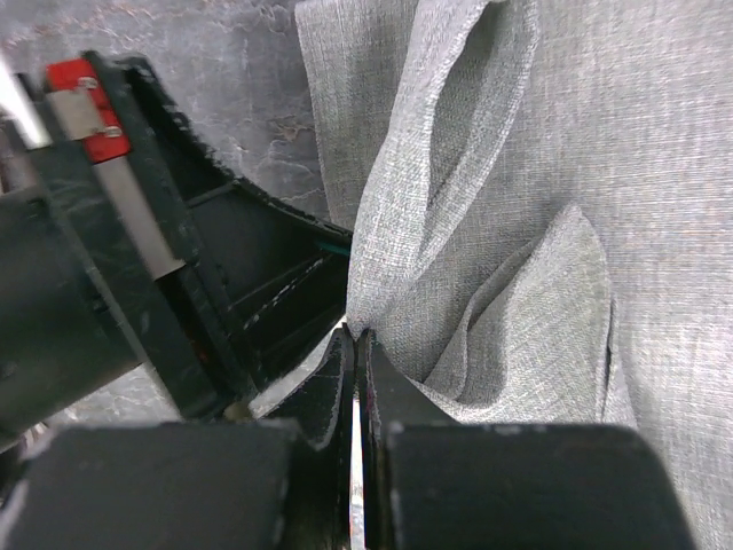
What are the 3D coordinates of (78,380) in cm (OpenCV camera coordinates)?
(-7.0, 2.6, 10.9)

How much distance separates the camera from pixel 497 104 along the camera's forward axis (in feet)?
0.490

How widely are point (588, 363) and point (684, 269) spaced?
0.047 meters

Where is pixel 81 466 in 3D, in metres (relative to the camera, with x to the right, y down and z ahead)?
(-0.021, 0.014, 0.033)

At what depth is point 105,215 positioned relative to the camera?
0.311ft

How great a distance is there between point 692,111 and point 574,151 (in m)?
0.036

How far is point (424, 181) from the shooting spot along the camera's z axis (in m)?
0.133

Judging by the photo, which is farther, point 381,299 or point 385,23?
point 385,23

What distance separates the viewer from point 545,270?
0.167 m

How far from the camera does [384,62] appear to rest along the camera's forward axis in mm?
171

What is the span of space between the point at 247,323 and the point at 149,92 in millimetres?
69

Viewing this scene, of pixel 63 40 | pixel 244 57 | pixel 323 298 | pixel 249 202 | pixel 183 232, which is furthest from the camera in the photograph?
pixel 63 40

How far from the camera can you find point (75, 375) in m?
0.108

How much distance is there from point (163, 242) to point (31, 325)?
0.033 metres

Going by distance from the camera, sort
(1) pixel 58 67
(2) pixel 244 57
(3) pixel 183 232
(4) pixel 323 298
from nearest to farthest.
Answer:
(1) pixel 58 67, (3) pixel 183 232, (4) pixel 323 298, (2) pixel 244 57

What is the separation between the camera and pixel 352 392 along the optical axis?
96 mm

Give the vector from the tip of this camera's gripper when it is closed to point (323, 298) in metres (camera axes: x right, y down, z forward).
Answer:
(-0.013, -0.013, 0.014)

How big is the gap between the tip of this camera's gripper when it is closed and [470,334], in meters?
0.059

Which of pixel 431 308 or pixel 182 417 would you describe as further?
pixel 431 308

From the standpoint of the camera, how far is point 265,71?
188 mm

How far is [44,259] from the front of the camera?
10.0 cm

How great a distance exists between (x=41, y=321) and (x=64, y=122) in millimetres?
44

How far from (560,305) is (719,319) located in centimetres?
5.5

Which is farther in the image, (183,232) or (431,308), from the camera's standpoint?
(431,308)

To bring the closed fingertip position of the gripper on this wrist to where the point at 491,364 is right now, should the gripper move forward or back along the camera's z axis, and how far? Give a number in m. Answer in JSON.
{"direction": "forward", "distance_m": 0.024}

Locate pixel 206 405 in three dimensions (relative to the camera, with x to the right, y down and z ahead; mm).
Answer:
(-41, 34, 117)

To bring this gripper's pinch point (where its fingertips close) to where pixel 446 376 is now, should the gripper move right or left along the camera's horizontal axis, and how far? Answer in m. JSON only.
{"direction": "right", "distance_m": 0.036}
